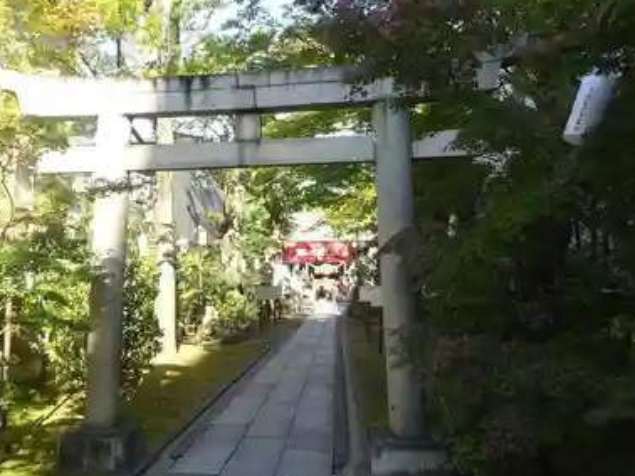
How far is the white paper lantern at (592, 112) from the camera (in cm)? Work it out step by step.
Edge pixels: (601, 72), (576, 144)
Physical size: about 40.9 cm
Size in pixels = sqrt((601 - 576)^2 + (144 - 72)^2) = 76 px
Focal length: about 740 px
Distance from the camera = focal length * physical size / size in pixels = 740 * 40.9 / 76 = 398.2 cm
